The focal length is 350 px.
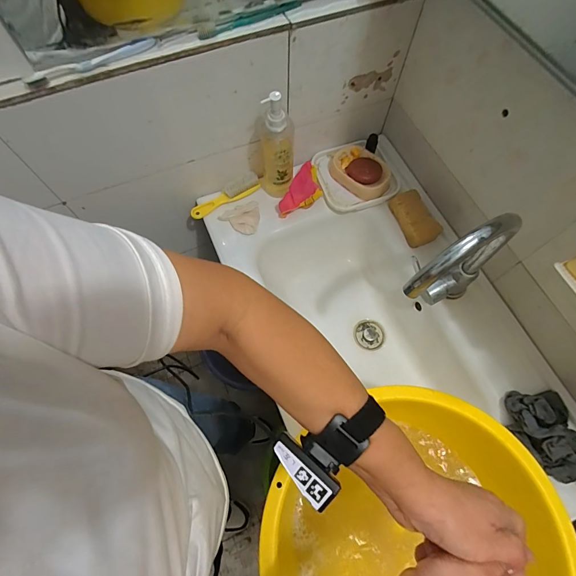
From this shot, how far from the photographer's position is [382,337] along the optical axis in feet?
2.553

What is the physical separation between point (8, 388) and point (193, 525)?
304 mm

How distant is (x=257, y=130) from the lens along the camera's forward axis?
0.677 meters

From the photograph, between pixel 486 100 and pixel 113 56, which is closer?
pixel 113 56

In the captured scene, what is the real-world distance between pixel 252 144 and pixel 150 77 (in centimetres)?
23.6

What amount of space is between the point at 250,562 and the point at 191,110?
138.9cm

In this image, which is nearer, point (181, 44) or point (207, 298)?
point (207, 298)

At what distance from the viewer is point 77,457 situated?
7.08 inches

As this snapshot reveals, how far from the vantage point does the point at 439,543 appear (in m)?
0.276

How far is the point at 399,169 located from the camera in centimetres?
84.6

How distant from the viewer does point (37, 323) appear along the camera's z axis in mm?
168

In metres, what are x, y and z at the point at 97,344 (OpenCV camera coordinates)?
(-0.111, 0.033, 0.200)

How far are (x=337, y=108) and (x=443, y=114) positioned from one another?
20.8cm

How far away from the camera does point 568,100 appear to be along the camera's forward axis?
1.447ft

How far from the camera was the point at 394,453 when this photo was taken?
0.944 feet

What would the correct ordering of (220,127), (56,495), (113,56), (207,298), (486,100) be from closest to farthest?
1. (56,495)
2. (207,298)
3. (113,56)
4. (486,100)
5. (220,127)

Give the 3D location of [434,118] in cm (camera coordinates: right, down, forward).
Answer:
(28.3, -32.7, 66.7)

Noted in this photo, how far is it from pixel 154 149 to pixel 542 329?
763 millimetres

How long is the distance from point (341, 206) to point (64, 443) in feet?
2.237

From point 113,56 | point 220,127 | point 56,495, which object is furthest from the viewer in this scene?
point 220,127

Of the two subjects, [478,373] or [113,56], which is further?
[478,373]

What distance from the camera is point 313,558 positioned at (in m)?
0.498

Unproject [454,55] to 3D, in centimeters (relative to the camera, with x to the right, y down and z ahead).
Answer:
(27.1, -37.8, 56.2)
